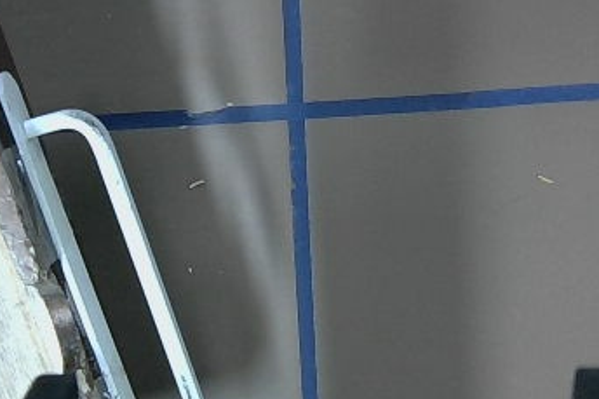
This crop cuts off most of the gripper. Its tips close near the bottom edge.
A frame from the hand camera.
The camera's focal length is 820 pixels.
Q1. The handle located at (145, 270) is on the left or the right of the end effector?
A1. Left

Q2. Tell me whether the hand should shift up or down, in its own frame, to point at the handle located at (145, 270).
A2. Down

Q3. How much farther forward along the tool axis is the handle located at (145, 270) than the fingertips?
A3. 17.3 centimetres

